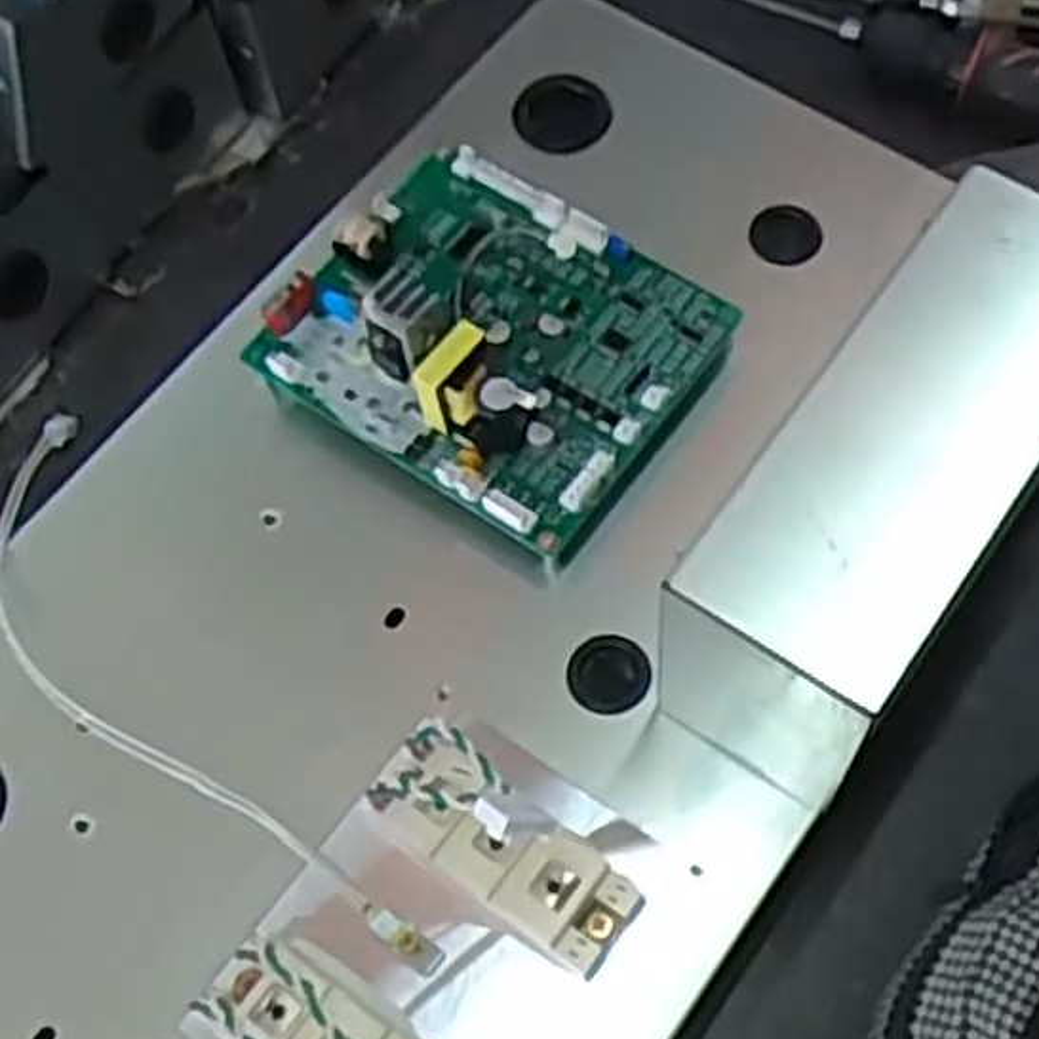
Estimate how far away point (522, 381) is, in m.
0.484
